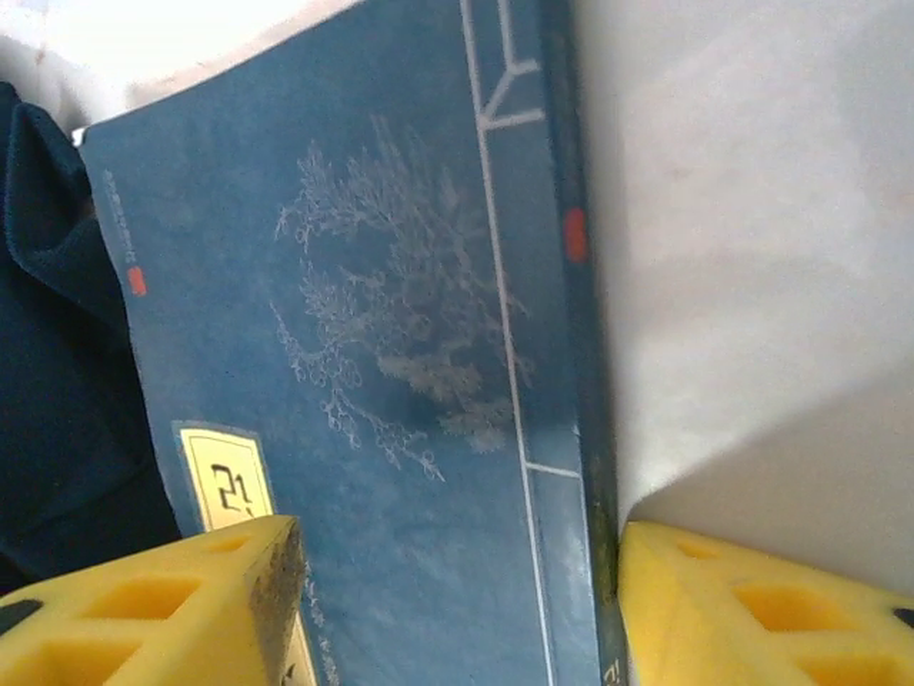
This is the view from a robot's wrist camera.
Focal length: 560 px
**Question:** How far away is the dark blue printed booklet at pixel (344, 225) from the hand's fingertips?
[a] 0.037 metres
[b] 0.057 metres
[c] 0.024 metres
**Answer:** [b]

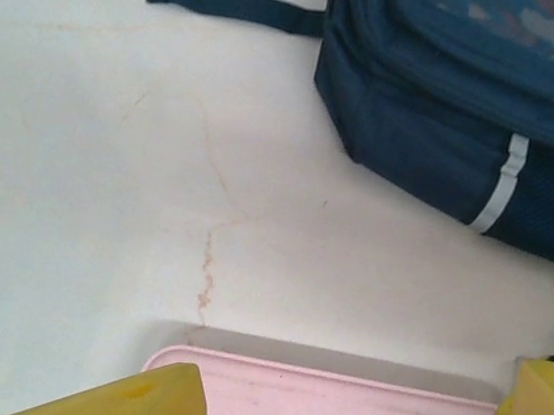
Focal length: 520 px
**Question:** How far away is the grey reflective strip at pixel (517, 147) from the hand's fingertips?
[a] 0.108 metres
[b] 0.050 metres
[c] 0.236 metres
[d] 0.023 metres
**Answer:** [c]

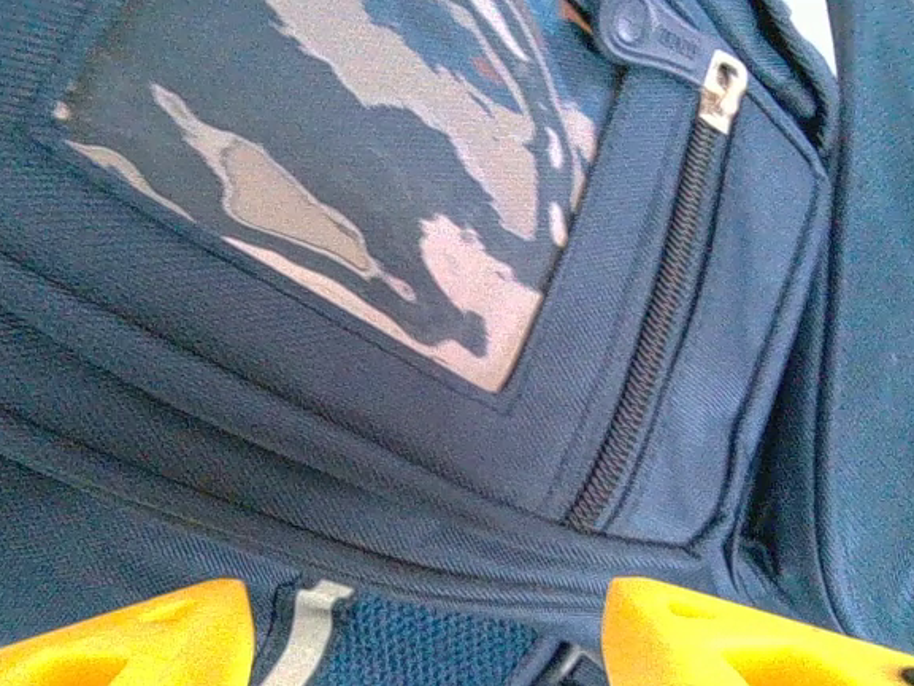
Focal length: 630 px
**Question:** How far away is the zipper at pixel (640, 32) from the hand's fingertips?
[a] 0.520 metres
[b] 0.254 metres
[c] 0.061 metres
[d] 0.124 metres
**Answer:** [d]

